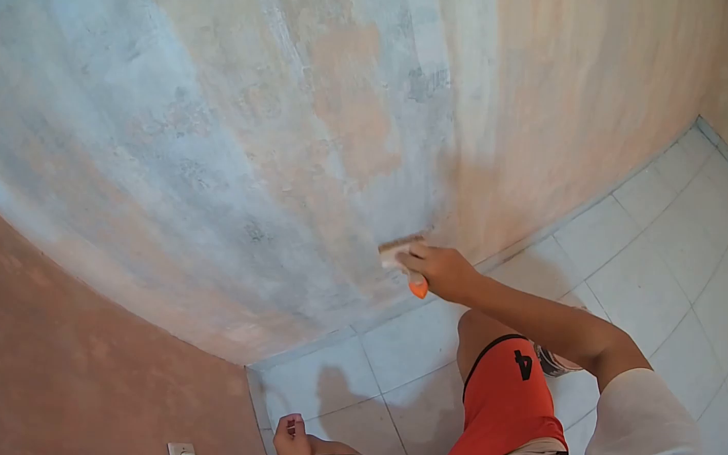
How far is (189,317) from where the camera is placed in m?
0.631

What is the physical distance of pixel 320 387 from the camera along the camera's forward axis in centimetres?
92.8

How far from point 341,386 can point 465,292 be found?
0.647 m

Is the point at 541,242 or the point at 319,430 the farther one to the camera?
the point at 541,242

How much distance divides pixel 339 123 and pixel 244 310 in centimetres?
49.2

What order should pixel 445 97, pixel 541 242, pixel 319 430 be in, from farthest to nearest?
pixel 541 242, pixel 319 430, pixel 445 97

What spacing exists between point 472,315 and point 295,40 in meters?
0.636

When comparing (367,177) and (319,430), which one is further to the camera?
(319,430)

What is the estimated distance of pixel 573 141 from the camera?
2.156 feet

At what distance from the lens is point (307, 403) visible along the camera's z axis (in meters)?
0.906

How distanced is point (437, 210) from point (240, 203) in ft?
1.317

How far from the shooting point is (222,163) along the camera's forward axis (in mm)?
401

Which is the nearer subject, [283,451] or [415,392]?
[283,451]

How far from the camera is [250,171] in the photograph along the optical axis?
431mm

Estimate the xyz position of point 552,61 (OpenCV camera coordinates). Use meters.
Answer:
(0.353, -0.306, 0.450)

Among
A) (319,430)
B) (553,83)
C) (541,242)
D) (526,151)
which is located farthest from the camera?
(541,242)

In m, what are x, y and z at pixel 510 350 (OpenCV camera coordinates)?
(0.293, 0.244, 0.545)

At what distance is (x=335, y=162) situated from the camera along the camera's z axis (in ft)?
1.558

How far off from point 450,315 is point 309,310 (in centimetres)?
44.7

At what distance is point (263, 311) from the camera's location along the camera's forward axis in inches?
28.22

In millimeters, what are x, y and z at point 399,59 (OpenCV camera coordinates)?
(50, -223, 378)

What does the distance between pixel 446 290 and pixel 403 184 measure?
204 millimetres

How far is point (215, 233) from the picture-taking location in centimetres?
49.0
